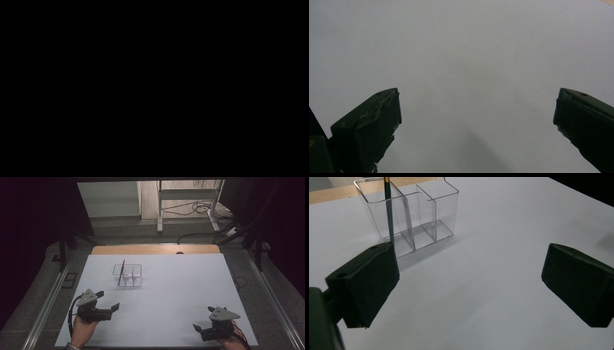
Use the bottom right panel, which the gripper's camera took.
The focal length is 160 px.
the organizer @ (413, 216) distance from lens	0.213m.
depth to the spot at (559, 227)	0.362m.
closer: the spot at (551, 235) or the pencil @ (388, 212)	The pencil @ (388, 212).
the spot at (435, 324) depth	0.193m.
